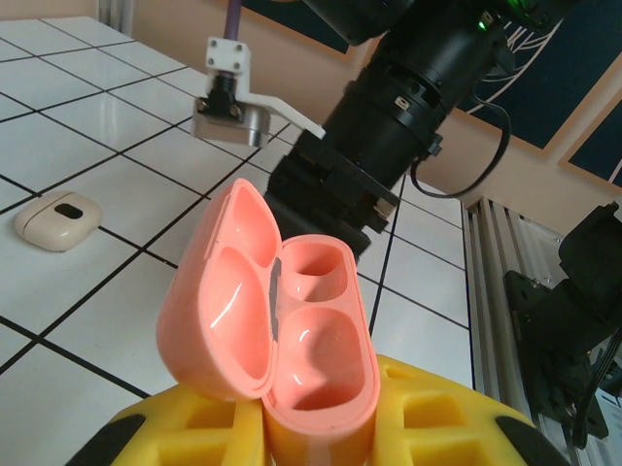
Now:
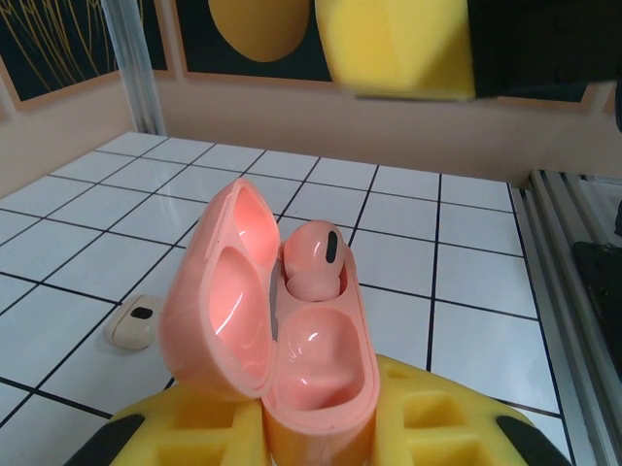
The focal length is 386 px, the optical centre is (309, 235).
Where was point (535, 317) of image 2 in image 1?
[467, 326]
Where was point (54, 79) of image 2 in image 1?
out of view
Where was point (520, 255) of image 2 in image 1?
[462, 268]
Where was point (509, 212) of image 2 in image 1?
[459, 227]
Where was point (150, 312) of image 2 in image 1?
[79, 212]
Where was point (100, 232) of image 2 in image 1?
[29, 110]
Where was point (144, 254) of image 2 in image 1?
[81, 152]
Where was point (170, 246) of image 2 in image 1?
[115, 152]
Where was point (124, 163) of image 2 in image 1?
[75, 47]
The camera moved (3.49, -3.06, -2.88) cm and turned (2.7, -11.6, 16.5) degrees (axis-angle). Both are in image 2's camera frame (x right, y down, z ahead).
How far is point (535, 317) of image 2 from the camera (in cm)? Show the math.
Same point in image 1: (467, 326)
Lens distortion: small
Corrected for the turn = (467, 326) rotated by (-2.7, 11.6, -16.5) degrees = (595, 290)
Shift in x = 595 - 535 = 60 px
Pixels from centre = 595 - 309 = 286 px
Depth = (focal length · move right - pixels from centre · move ahead) / shift = (386 · 3.49 - 286 · (-2.88)) / 60 = (1347.14 - (-823.68)) / 60 = 2170.82 / 60 = 36.2 cm
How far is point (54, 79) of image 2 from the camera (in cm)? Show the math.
Same point in image 1: out of view, so can't triangulate
Depth by eye ≈ 59.7 cm
